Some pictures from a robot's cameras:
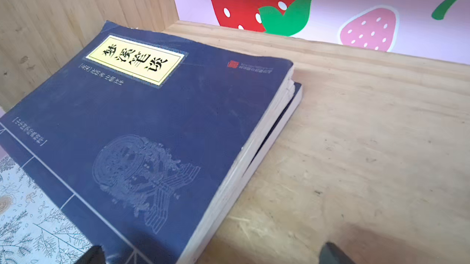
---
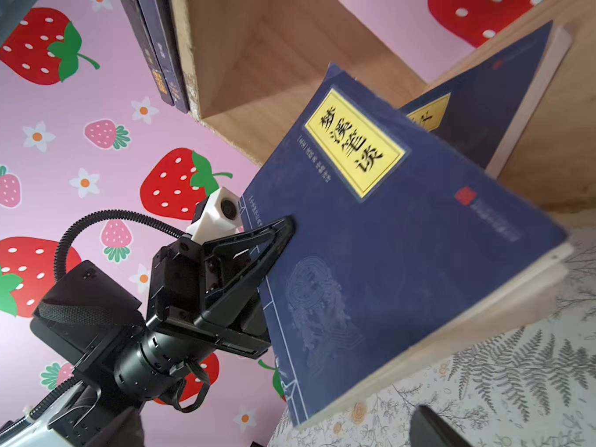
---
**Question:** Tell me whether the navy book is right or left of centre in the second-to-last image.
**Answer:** left

